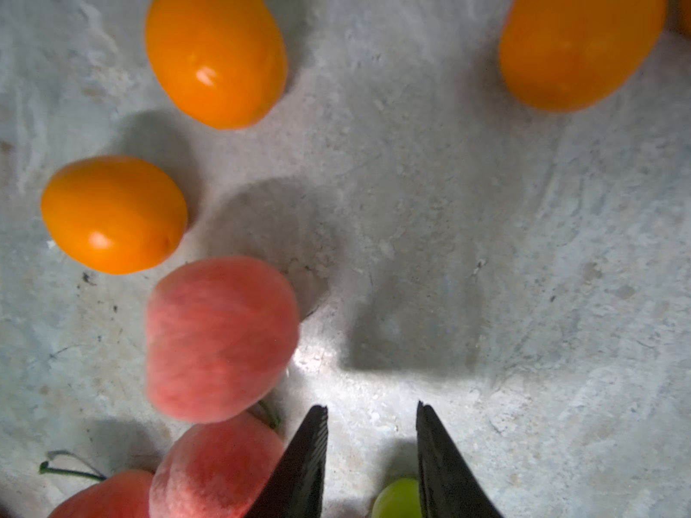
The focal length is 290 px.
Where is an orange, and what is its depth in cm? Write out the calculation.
Pixel: (215, 42)
Edge pixels: (151, 64), (287, 64)
Size in pixels = 287 - 151 = 136 px
Physical size ~ 3.3 cm
Depth = focal length * physical size / size in pixels = 290 * 3.3 / 136 = 7.0 cm
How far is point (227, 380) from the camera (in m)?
0.073
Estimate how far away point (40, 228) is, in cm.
10.8
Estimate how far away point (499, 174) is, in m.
0.093
